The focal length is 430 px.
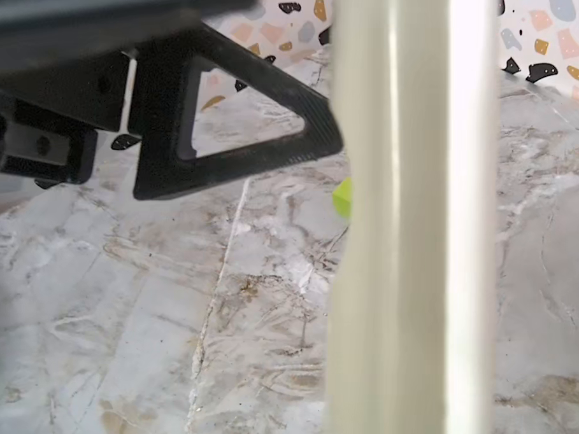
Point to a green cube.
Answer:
[343, 195]

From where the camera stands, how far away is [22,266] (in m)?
0.57

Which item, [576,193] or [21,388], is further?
[21,388]

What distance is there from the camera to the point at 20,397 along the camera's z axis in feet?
1.48

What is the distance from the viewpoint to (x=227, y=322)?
436 millimetres

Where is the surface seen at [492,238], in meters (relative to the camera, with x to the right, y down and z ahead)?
(0.025, 0.003, 0.048)

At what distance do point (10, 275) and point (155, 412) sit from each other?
0.27 m

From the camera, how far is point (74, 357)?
1.513 ft

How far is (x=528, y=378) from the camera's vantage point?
31.1 cm

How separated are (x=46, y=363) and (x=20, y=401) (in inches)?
1.31

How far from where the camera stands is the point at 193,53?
0.537 feet

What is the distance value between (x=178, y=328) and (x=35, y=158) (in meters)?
0.32

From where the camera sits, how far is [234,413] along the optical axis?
0.37 metres

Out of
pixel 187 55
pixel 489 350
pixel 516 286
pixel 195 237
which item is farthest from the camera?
pixel 195 237

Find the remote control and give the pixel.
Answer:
[408, 241]

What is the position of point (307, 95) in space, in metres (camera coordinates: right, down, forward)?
(0.008, -0.040, 0.153)

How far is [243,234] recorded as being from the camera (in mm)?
509

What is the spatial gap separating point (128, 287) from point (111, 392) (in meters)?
0.11

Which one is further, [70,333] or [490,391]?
[70,333]
